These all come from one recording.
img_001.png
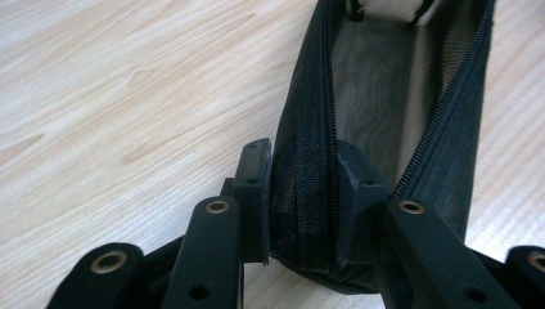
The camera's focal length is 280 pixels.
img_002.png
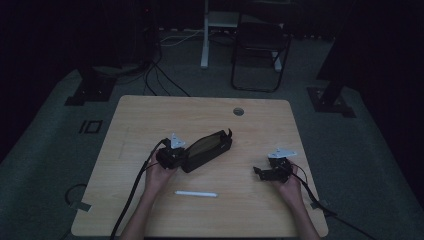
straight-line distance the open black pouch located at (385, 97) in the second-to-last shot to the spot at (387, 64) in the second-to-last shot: 0.028 m
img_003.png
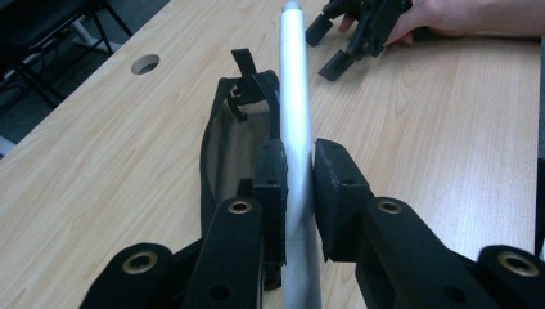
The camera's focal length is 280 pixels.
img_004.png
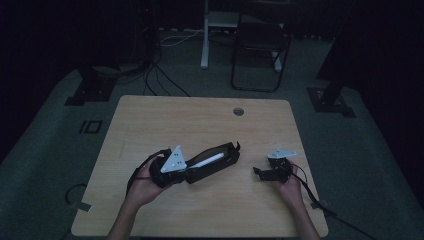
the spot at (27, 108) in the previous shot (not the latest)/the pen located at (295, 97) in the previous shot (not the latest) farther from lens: the spot at (27, 108) in the previous shot (not the latest)
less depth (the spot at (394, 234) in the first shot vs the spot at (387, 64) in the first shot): the spot at (394, 234) in the first shot
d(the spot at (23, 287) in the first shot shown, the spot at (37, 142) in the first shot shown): 0.089 m
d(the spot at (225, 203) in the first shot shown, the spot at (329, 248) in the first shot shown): 0.036 m
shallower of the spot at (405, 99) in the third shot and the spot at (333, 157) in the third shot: the spot at (333, 157) in the third shot
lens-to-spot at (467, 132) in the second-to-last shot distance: 0.283 m
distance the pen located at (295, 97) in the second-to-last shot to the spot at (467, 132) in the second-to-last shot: 0.248 m
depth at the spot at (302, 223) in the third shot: 0.095 m
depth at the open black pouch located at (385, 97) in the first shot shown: 0.180 m
